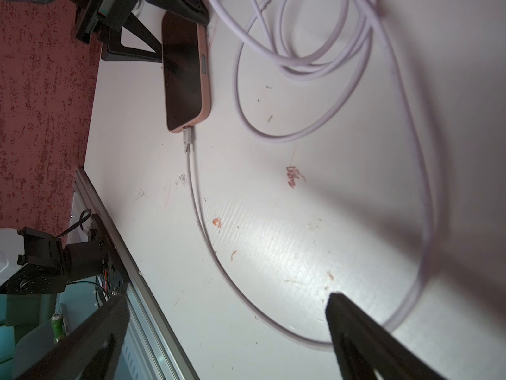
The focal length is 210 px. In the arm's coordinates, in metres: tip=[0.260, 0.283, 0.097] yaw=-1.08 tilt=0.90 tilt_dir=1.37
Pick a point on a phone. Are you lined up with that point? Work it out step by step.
Phone: at (182, 72)
Spot straight below the gripper: (307, 266)
Offset right in the image ~ -0.136 m
Offset up in the image ~ 0.184 m
Image right, in the arm's axes = (cos(yaw), sin(yaw)) = (cos(-1.08), sin(-1.08)) = (0.471, -0.882)
Image up, in the arm's axes = (-sin(yaw), cos(yaw)) = (0.882, 0.471)
Move = offset right * image right + offset up * image up = -0.136 * (0.471, -0.882) + 0.184 * (0.882, 0.471) = (0.098, 0.207) m
Target = tip + move = (0.260, 0.283) + (0.098, 0.207) = (0.358, 0.490) m
Distance to move = sqrt(0.098**2 + 0.207**2) = 0.229 m
Lined up (within 0.02 m)? 0.229 >= 0.02, so no
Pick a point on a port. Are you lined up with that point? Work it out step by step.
Port: at (186, 126)
Spot straight below the gripper: (307, 266)
Offset right in the image ~ -0.133 m
Offset up in the image ~ 0.124 m
Image right, in the arm's axes = (cos(yaw), sin(yaw)) = (cos(-1.08), sin(-1.08)) = (0.471, -0.882)
Image up, in the arm's axes = (-sin(yaw), cos(yaw)) = (0.882, 0.471)
Move = offset right * image right + offset up * image up = -0.133 * (0.471, -0.882) + 0.124 * (0.882, 0.471) = (0.047, 0.176) m
Target = tip + move = (0.260, 0.283) + (0.047, 0.176) = (0.307, 0.459) m
Distance to move = sqrt(0.047**2 + 0.176**2) = 0.182 m
Lined up (within 0.02 m)? 0.182 >= 0.02, so no
